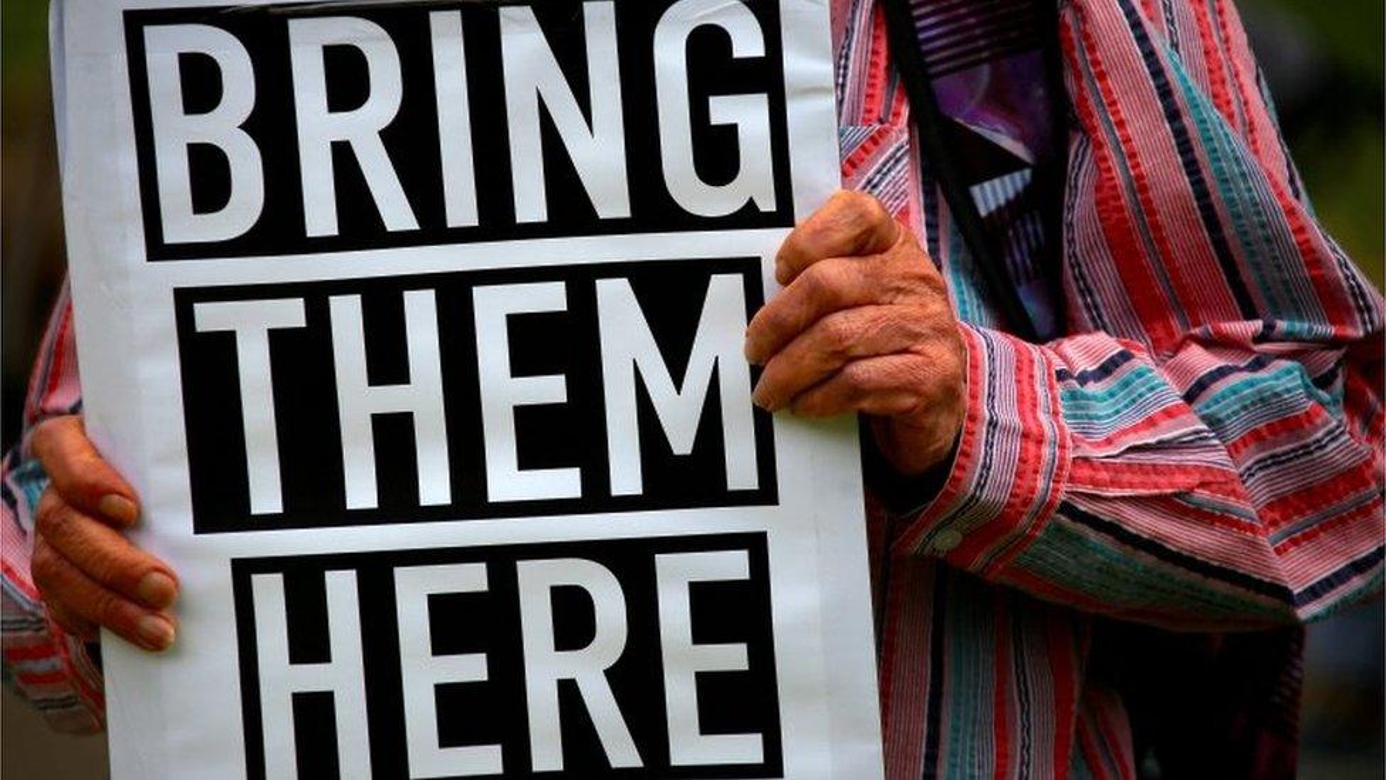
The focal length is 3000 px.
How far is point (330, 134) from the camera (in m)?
1.319
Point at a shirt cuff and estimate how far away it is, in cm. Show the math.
Pixel: (997, 458)
Edge pixels: (969, 569), (1028, 344)
Apparent size = √((1028 - 969)² + (569 - 344)²) = 233 px
Actual size ≈ 10.5 cm
Distance = focal length × actual size / apparent size = 3000 × 10.5 / 233 = 135.2 cm
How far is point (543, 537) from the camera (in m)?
1.319
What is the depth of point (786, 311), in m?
1.293
